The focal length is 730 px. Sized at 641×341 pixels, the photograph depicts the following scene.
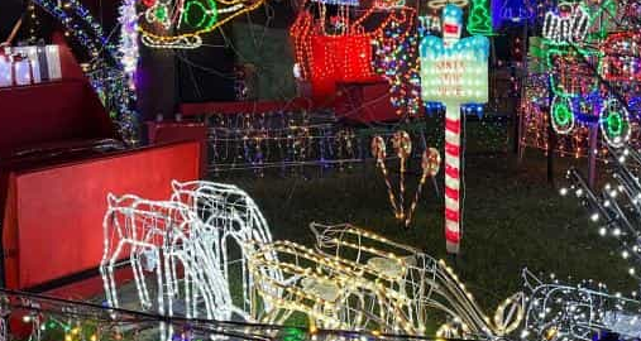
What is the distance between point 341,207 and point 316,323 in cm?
540

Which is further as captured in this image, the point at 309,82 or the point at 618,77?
the point at 309,82

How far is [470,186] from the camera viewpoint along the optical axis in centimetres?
1106

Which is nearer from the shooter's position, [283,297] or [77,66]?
[283,297]

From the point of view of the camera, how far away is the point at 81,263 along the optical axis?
252 inches

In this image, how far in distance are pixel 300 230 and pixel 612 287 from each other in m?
3.60

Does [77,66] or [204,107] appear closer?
[77,66]

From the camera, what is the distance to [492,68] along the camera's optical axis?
20047 millimetres

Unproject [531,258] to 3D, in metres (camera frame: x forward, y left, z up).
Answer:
(7.51, -2.15, -0.89)

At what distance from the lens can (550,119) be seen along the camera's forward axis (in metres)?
11.2

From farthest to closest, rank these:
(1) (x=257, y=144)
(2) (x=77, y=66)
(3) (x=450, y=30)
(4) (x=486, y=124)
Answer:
(4) (x=486, y=124)
(1) (x=257, y=144)
(2) (x=77, y=66)
(3) (x=450, y=30)

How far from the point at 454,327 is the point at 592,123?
21.9 ft

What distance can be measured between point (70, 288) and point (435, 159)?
14.0 ft

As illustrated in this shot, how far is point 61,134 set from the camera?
836cm

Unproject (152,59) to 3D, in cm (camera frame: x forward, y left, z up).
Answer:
(1060, 245, 161)

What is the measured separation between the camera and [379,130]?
40.6 ft

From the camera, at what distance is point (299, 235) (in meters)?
8.59

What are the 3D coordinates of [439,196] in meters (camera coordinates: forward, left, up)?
(10.35, -1.67, -0.36)

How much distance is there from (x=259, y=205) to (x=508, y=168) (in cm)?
452

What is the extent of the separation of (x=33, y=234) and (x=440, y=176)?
7.15 meters

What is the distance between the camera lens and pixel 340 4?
57.2 feet

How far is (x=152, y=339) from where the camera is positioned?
5.73 metres

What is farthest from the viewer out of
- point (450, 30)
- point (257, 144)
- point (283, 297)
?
point (257, 144)
